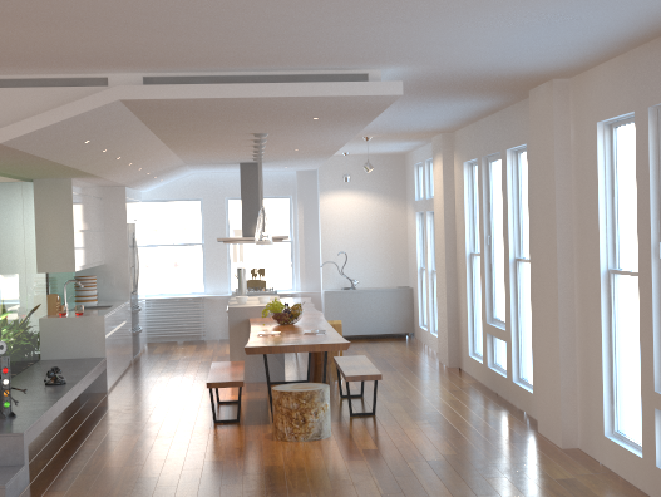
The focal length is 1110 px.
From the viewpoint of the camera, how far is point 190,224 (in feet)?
56.1

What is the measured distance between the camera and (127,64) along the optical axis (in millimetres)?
6818

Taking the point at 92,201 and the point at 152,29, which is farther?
the point at 92,201

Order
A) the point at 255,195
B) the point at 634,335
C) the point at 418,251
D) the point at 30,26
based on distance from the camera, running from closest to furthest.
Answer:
the point at 30,26 < the point at 634,335 < the point at 255,195 < the point at 418,251

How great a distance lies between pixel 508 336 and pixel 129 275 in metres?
5.97

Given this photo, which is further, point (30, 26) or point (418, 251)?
point (418, 251)

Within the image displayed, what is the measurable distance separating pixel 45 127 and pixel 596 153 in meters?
3.60

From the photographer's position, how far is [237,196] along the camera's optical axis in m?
17.0

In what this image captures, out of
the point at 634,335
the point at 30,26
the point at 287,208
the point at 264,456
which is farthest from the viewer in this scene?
the point at 287,208

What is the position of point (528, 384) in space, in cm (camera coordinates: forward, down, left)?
(979, 121, -176)

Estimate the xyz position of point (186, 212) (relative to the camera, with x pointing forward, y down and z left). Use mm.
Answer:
(17117, -544, 2194)

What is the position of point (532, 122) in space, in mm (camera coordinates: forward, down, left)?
(8638, -985, -1579)

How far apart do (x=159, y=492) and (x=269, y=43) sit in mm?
3027

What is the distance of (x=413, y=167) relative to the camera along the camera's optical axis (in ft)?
52.1

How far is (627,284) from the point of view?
7.14m

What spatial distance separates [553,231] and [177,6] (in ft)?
13.0

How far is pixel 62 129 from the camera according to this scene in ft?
24.4

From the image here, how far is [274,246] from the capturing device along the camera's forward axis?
56.4ft

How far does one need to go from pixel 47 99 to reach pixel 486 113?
4.70m

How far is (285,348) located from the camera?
9.31 meters

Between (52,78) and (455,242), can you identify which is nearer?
(52,78)

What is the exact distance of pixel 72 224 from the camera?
466 inches

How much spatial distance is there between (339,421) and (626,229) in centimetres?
343
